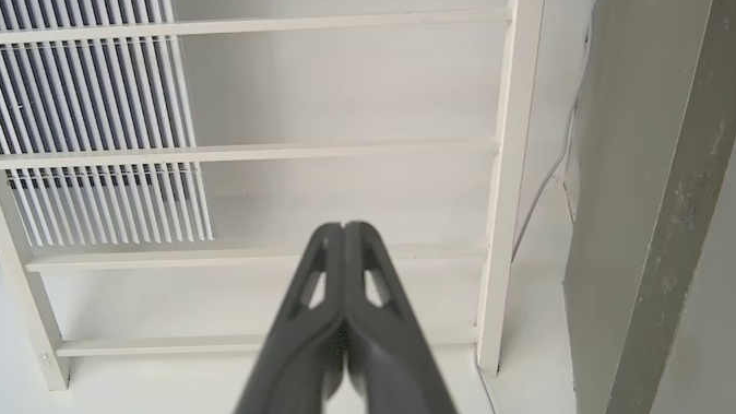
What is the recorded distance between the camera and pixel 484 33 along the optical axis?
98.2 cm

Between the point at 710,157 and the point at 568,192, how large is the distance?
15.94 inches

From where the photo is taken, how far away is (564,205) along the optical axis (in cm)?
112.7

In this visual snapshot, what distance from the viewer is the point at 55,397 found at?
99.3 centimetres

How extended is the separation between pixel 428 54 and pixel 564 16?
244 mm

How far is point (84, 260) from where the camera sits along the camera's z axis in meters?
0.895

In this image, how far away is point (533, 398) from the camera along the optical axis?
1019 mm

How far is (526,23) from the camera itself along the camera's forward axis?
2.412 feet

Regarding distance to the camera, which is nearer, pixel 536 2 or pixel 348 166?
pixel 536 2

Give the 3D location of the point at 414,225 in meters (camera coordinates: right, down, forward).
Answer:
(0.104, 0.037, 1.139)

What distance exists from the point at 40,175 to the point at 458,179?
30.49 inches

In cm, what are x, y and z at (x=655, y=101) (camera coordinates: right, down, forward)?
(38.7, -14.3, 72.5)

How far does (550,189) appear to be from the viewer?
3.634ft

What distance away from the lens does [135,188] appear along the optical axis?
0.875 metres

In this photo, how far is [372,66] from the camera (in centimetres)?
100.7

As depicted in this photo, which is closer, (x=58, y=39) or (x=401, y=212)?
(x=58, y=39)

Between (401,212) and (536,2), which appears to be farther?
(401,212)

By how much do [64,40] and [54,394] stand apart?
682 mm

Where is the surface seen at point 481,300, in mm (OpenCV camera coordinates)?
(208, 168, 981)

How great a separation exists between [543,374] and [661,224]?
423 millimetres

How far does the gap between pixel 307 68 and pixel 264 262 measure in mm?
383
